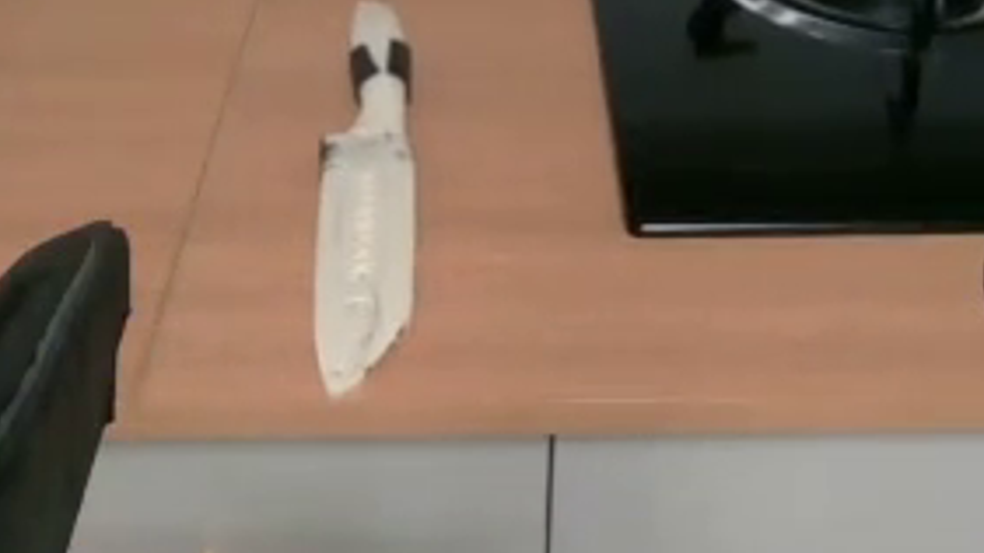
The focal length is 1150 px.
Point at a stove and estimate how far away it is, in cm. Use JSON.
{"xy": [964, 36], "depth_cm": 61.5}
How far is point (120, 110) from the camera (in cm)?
58.1
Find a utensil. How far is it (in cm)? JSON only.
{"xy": [365, 211], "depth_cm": 49.8}
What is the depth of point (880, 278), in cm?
48.7
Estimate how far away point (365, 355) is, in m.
0.446
